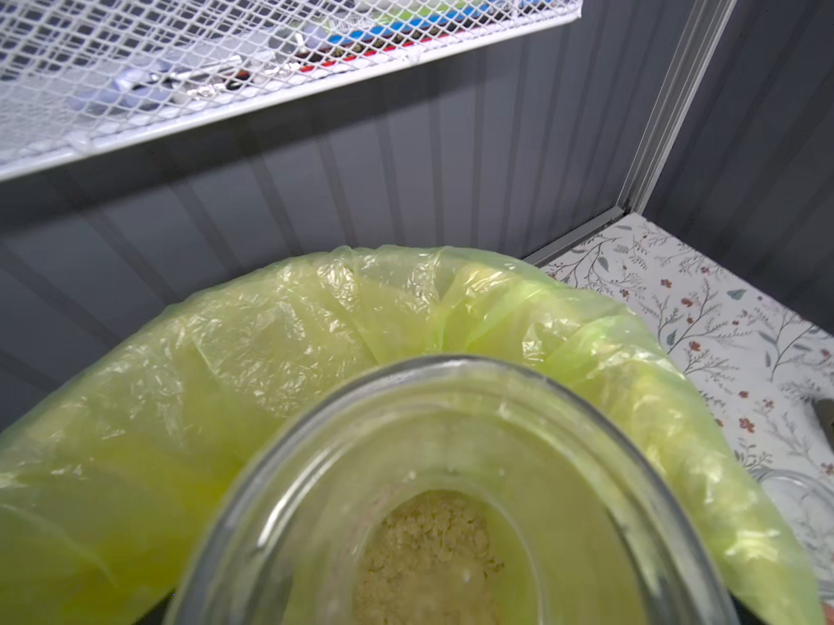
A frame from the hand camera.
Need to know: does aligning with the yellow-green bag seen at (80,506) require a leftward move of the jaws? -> yes
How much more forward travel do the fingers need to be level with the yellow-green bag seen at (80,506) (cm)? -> around 2.9 centimetres
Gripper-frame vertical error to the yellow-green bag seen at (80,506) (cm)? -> 3.8 centimetres down
